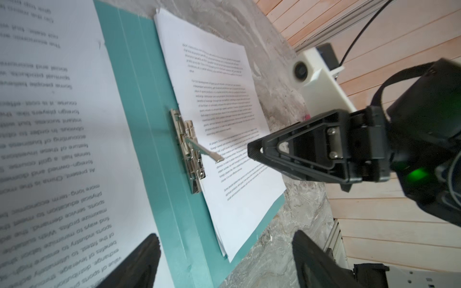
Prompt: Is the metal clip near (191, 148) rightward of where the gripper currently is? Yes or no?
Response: no

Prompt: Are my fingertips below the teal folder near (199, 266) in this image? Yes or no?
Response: no

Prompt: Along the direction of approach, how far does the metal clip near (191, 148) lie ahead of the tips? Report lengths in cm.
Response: 11.3

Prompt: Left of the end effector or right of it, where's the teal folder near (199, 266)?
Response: left

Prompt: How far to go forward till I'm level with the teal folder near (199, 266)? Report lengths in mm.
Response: 45

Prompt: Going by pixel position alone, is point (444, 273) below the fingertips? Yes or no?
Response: yes

